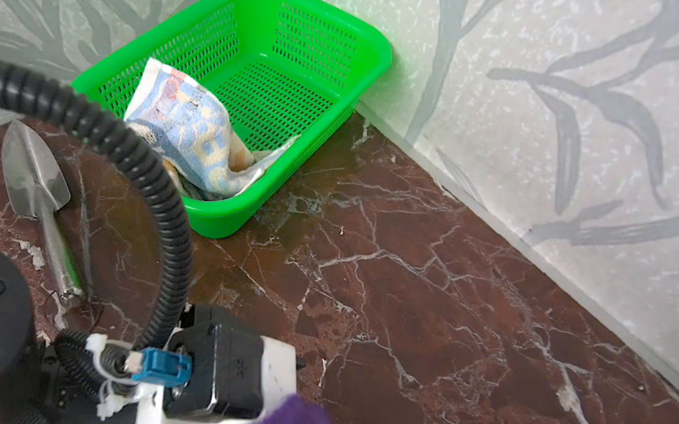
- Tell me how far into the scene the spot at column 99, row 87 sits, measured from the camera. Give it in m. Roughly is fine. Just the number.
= 0.48
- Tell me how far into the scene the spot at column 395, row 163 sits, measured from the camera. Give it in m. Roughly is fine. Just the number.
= 0.61
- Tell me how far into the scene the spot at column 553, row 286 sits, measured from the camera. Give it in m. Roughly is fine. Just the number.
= 0.54
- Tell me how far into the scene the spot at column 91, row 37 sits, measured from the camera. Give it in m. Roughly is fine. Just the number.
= 0.64
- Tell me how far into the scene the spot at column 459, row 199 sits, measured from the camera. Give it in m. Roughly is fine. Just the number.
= 0.60
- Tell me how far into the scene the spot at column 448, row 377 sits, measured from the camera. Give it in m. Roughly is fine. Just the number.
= 0.45
